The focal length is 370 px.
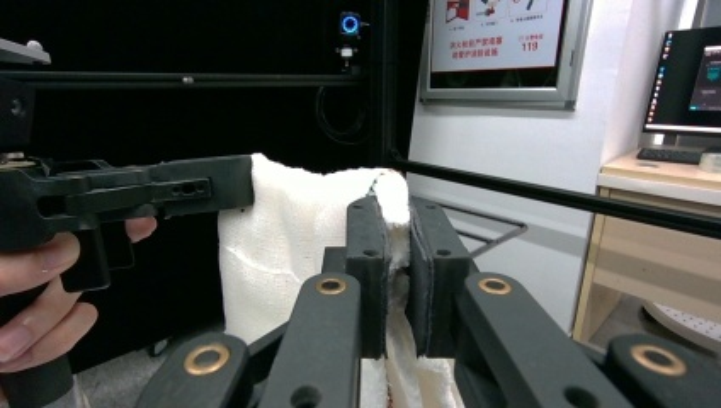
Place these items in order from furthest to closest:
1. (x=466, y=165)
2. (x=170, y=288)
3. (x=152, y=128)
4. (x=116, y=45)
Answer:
(x=466, y=165)
(x=170, y=288)
(x=152, y=128)
(x=116, y=45)

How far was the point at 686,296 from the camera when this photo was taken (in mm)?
1111

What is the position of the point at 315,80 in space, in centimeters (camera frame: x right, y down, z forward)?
(-15.4, -42.6, 128.1)

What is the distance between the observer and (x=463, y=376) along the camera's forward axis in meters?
0.072

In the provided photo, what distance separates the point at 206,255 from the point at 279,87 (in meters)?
0.686

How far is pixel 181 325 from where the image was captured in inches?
55.87

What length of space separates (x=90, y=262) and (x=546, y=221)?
142.3 cm

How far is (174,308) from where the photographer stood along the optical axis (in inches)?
54.27

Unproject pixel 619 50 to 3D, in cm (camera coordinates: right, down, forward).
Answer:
(76.3, -45.1, 107.6)

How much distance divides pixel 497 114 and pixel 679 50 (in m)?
0.639

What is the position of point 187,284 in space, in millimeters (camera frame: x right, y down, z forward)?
(-647, 306, 1387)

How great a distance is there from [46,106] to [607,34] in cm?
153.7

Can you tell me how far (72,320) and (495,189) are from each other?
112.0 cm

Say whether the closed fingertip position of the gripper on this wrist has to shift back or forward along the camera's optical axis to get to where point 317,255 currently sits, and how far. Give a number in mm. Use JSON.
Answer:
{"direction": "forward", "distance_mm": 42}

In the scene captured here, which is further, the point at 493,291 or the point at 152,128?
the point at 152,128

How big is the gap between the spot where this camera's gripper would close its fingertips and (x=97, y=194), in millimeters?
118

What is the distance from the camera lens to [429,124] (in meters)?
1.614

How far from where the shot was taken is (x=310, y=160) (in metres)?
1.461

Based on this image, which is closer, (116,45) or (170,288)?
(116,45)

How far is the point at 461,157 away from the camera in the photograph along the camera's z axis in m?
1.527

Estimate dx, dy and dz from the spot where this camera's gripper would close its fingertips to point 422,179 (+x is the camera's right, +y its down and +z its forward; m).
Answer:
(0.283, -0.120, 1.609)

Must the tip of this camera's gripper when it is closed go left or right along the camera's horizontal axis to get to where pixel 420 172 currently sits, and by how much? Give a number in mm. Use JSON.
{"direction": "right", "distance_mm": 216}

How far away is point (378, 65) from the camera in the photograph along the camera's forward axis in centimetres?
135.8

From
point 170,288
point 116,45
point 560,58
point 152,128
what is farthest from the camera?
point 170,288

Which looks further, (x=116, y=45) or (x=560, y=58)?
(x=560, y=58)

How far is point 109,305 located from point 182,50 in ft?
2.826

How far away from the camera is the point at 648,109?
4.488 feet
